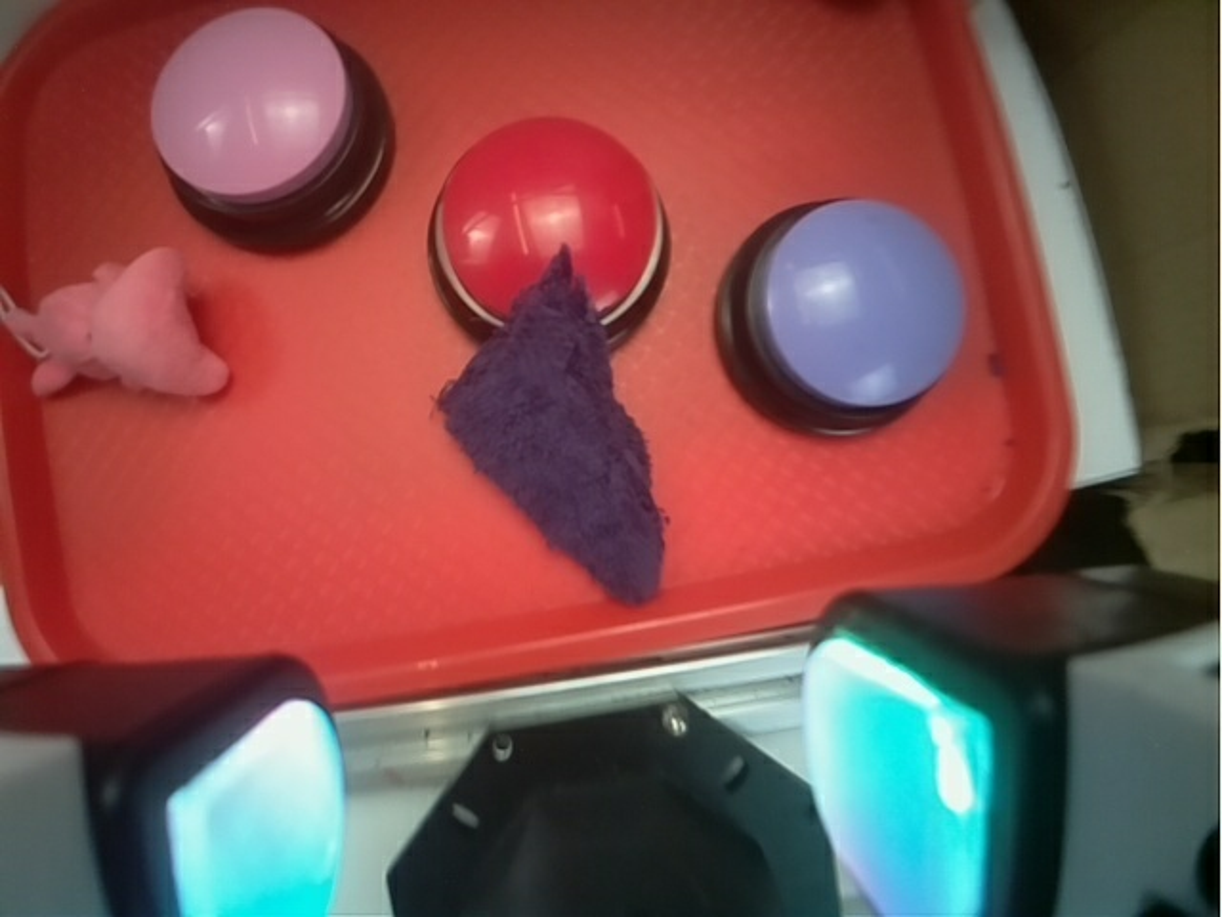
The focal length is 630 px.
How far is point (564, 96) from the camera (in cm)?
24.5
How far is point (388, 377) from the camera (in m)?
0.237
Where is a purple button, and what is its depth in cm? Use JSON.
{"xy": [860, 306], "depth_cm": 20.8}
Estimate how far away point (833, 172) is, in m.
0.249
